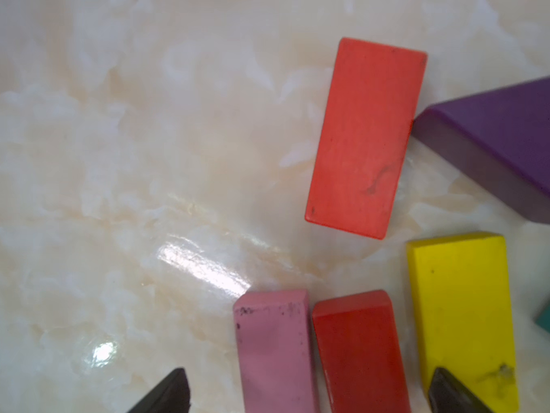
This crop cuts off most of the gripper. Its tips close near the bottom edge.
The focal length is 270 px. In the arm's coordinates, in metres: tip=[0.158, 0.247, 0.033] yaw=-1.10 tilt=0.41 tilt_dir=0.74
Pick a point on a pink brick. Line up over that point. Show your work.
Pink brick: pixel (270, 314)
Going straight down, the gripper lands at: (313, 368)
Gap right in the picture: about -0.017 m
Gap up in the picture: about 0.020 m
Picture right, in the arm's axes = (cos(yaw), sin(yaw)) = (cos(-1.10), sin(-1.10)) = (0.454, -0.891)
Picture up, in the arm's axes = (-sin(yaw), cos(yaw)) = (0.891, 0.454)
Move = gap right * picture right + gap up * picture up = -0.017 * (0.454, -0.891) + 0.020 * (0.891, 0.454) = (0.010, 0.024) m
New position = tip + move = (0.158, 0.247) + (0.010, 0.024) = (0.168, 0.271) m
Length of the move = sqrt(0.010^2 + 0.024^2) = 0.026 m
Lined up before moving (within 0.02 m)? 0.026 >= 0.02, so no
